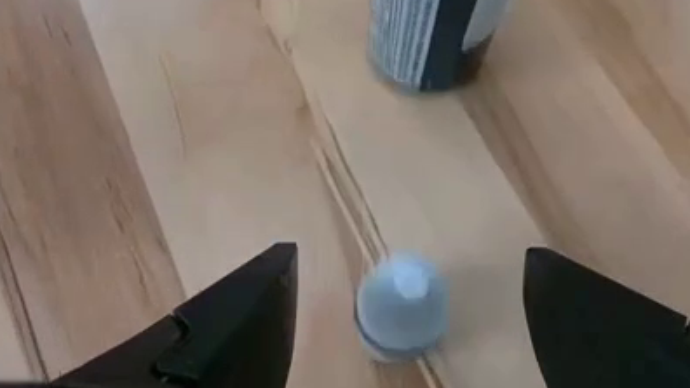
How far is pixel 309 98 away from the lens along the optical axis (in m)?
0.161

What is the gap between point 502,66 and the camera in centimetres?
16.3

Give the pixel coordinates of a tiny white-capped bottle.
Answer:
[401,308]

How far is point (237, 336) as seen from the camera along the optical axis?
0.071 meters

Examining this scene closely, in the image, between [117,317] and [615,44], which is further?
[615,44]

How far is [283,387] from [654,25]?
0.502ft

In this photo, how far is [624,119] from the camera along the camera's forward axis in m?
0.156

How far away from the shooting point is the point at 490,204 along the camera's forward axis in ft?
0.488

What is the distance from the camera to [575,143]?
6.07 inches

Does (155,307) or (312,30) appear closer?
(155,307)

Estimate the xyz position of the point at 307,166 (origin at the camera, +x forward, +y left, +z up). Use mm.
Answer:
(154, 10, 8)

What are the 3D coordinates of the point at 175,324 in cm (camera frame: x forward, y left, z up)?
(7.3, 2.1, -1.6)

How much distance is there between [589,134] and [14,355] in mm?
158

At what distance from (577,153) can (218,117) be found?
0.330 feet

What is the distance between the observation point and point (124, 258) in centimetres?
14.6

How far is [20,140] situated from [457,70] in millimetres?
122

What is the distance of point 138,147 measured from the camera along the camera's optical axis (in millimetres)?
157
